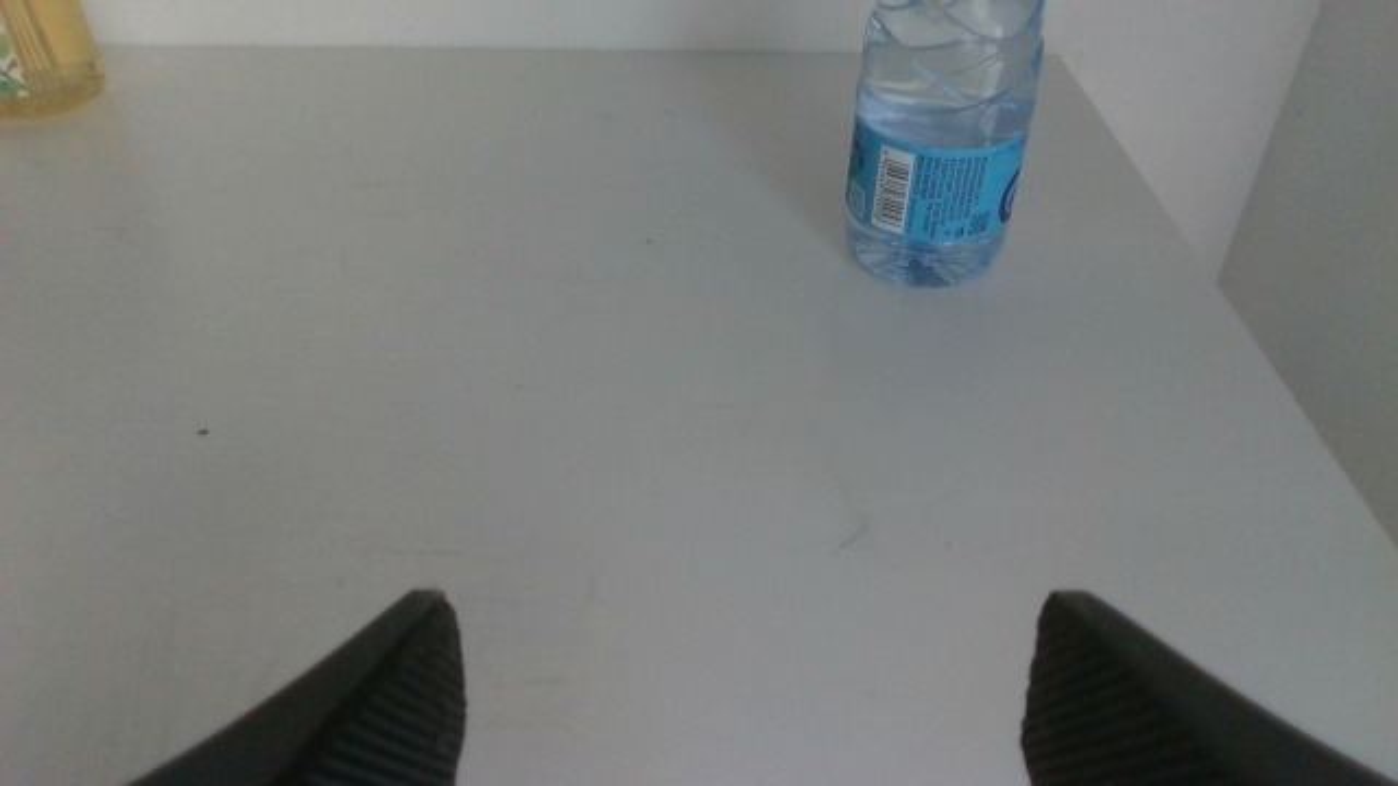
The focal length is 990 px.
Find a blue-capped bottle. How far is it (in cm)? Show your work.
Location: (953, 51)
Opposite edges: (854, 124), (1023, 149)
Size in pixels = √((1023 − 854)² + (149 − 124)²) = 171 px
True size ≈ 6.2 cm
Depth = focal length × true size / size in pixels = 990 × 6.2 / 171 = 35.9 cm
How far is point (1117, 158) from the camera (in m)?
0.49
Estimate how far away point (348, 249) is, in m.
0.42
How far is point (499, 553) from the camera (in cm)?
28.9
